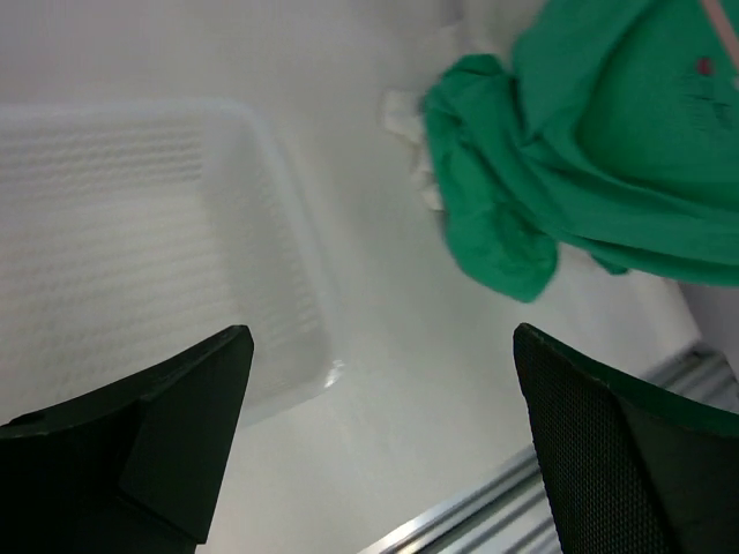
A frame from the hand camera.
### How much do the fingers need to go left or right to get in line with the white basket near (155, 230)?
210 mm left

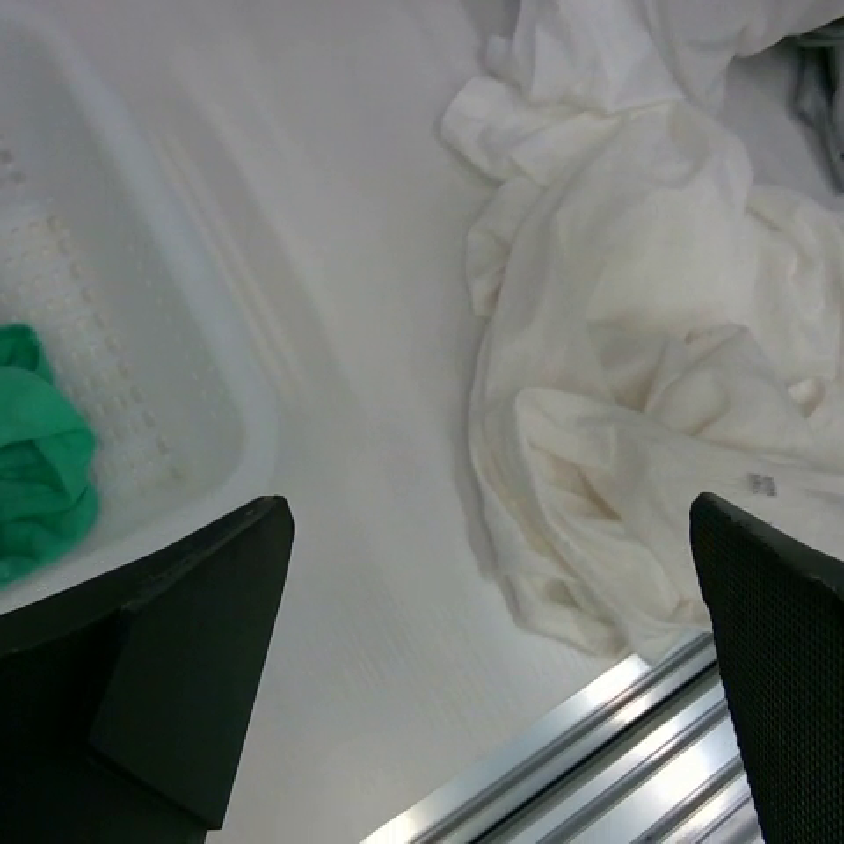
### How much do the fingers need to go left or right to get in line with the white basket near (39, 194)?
246 mm left

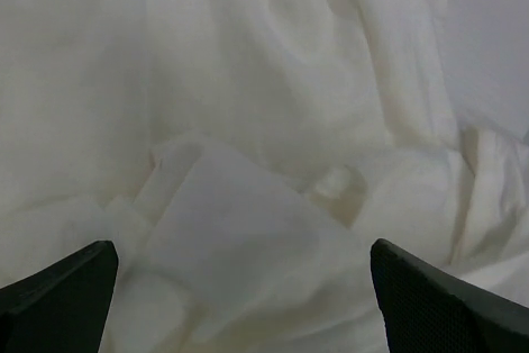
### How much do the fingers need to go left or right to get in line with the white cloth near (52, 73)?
68 mm left

